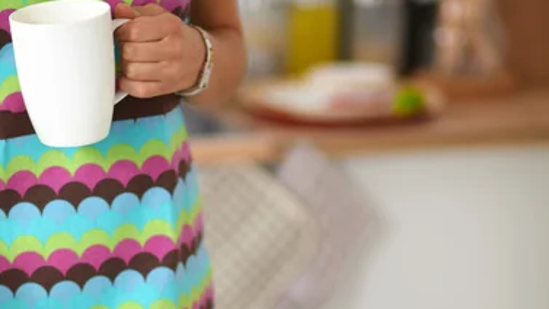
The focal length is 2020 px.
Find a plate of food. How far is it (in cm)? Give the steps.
Location: (342, 98)
Endpoints: (239, 98), (441, 98)
Apparent size = 441 - 239 = 202 px
Actual size: about 27.1 cm
Distance = focal length * actual size / apparent size = 2020 * 27.1 / 202 = 271.0 cm
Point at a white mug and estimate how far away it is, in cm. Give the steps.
Location: (67, 69)
Endpoints: (60, 0), (76, 146)
Apparent size = sqrt((76 - 60)^2 + (146 - 0)^2) = 147 px
Actual size: about 11.0 cm
Distance = focal length * actual size / apparent size = 2020 * 11.0 / 147 = 151.2 cm
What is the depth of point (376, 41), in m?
3.008
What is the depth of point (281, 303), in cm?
257.9
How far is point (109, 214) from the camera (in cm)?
162.7
